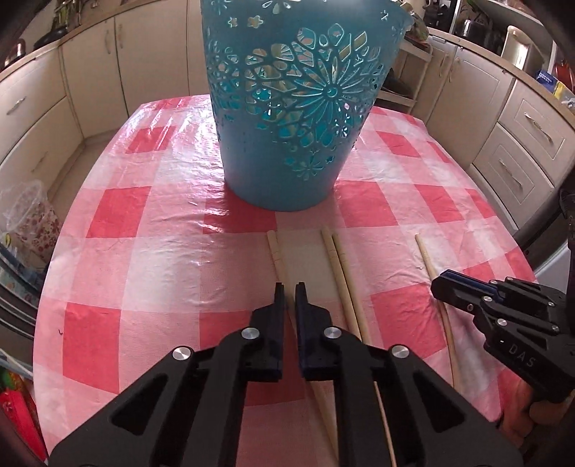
- Given point 179,357 and point 442,199, return the one farther from the camera.
= point 442,199
- Tell me the distance from the viewpoint to point 162,95. Report lengths in millimeters. Number only.
= 810
- how far away is point 131,346 from point 331,57
Report lengths in millimeters. Number only.
= 182
- Does point 131,346 sit beyond the 51 millimeters mark from the camera?
= Yep.
- Not the pixel distance, the real one: how far is point 179,357 from point 162,95 (millimeters)? Number only.
= 1189
- From where the camera stands, is point 164,132 or point 331,57 closer?
= point 331,57
- need distance point 287,183 to point 164,132
Report lengths in millimeters. Number only.
= 185
- Give the depth of point 287,183 relative to the camera. Report lengths in millimeters. Number only.
= 145
